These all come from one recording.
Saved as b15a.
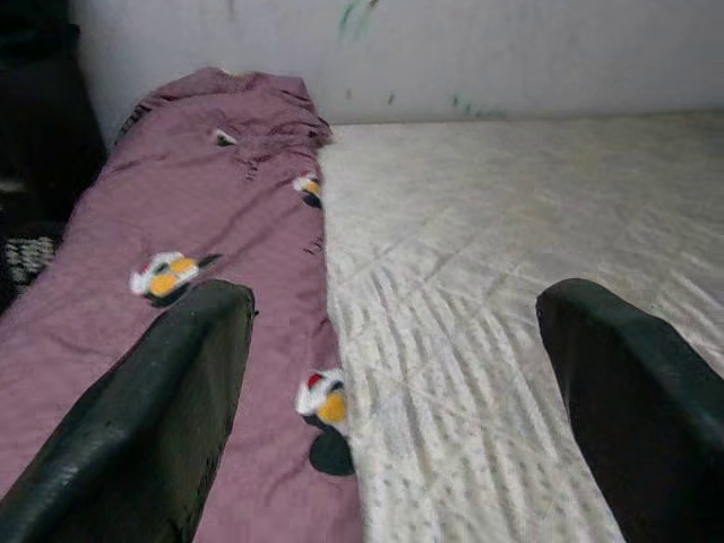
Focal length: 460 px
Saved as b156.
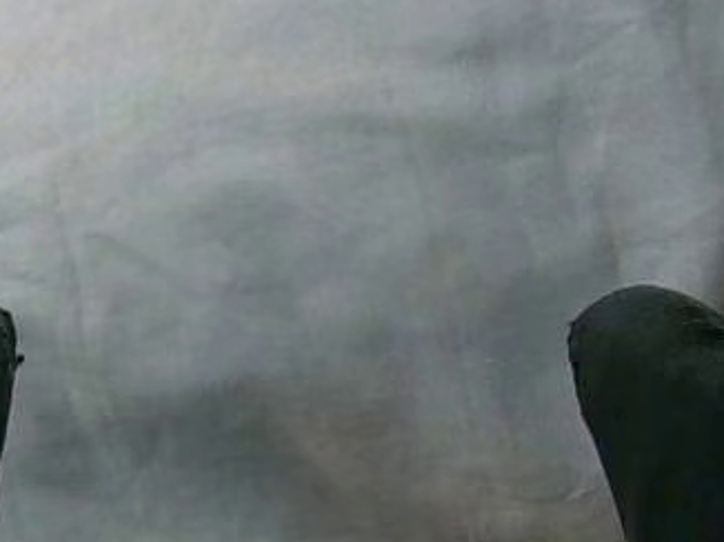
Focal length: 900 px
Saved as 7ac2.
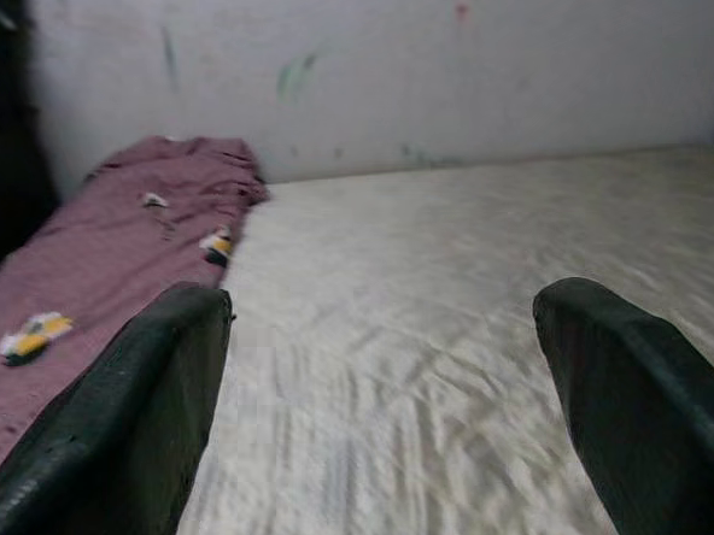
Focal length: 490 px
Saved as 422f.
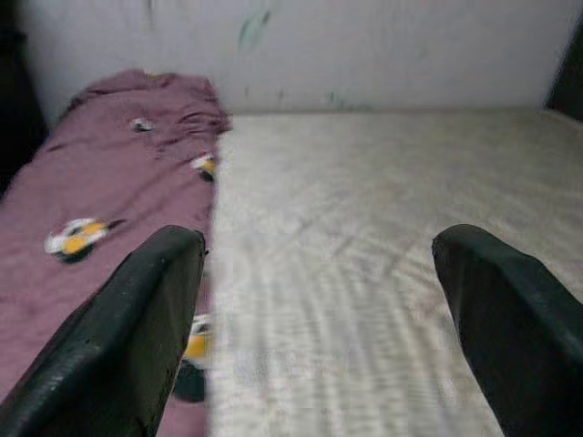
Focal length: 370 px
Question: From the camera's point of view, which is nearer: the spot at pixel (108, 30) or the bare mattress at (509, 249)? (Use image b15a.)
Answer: the bare mattress at (509, 249)

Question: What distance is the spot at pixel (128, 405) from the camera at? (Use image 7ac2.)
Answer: 2.4 inches

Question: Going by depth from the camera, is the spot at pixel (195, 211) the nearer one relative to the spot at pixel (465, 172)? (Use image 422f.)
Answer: yep

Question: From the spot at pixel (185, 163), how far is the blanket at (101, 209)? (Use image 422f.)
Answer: 9.0 inches

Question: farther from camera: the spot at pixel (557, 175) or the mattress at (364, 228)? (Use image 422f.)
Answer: the spot at pixel (557, 175)

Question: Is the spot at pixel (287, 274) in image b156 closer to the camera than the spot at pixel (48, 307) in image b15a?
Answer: yep

